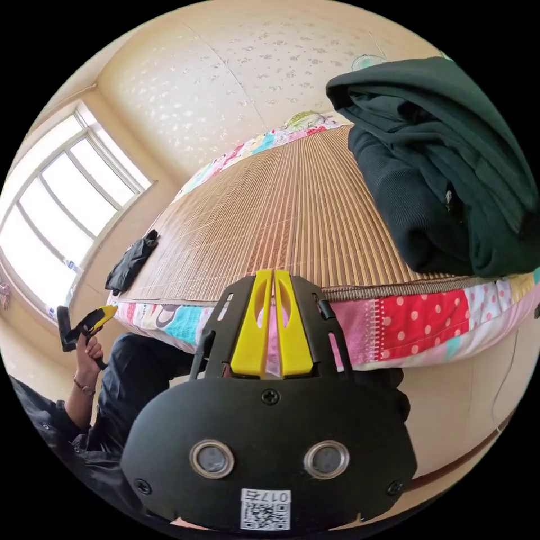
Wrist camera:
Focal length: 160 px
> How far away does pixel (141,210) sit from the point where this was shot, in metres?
approx. 1.3 meters
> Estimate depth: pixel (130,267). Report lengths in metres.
approx. 0.5 meters
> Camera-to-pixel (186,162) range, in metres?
approx. 1.4 meters
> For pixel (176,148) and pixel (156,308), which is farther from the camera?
pixel (176,148)
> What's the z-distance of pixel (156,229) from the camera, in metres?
approx. 0.8 meters
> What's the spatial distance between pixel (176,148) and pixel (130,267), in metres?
approx. 1.6 meters
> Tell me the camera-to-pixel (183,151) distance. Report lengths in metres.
approx. 1.3 meters
